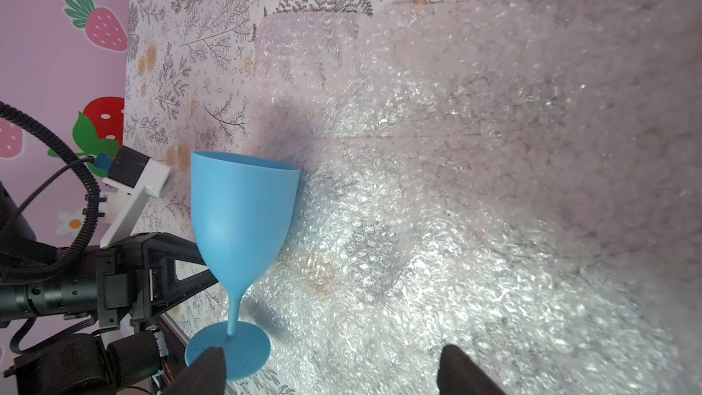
The fingertips would draw level with the bubble wrap located at [500, 135] after a forward move of 9.5 centimeters.
The lateral shift required before the jaws line up with the bubble wrap located at [500, 135] is 9.6 centimeters to the right.
The vertical component of the bubble wrap located at [500, 135]'s offset from the gripper axis, in the wrist image, is 5.4 centimeters up.
